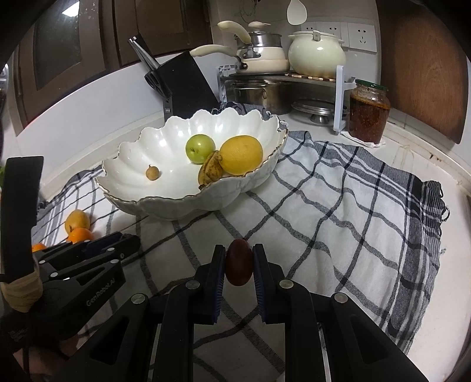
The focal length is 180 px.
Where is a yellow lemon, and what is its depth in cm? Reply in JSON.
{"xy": [241, 153], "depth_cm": 22.0}
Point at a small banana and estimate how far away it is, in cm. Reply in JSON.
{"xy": [211, 171], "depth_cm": 22.3}
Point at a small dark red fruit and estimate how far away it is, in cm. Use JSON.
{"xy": [239, 256], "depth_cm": 10.9}
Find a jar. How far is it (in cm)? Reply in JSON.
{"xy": [370, 106], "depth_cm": 26.7}
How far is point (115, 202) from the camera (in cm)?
15.3
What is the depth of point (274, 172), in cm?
26.5
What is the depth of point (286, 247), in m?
0.172
